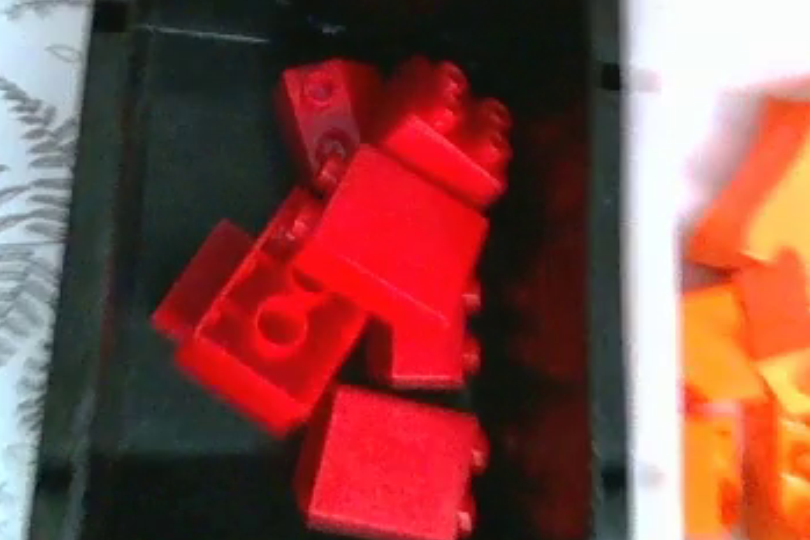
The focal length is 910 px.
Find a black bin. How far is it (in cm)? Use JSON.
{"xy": [84, 353], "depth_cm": 17.1}
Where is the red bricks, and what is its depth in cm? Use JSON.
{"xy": [351, 283], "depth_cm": 21.3}
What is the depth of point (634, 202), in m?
0.205
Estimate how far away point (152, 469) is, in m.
0.238
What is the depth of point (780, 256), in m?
0.262
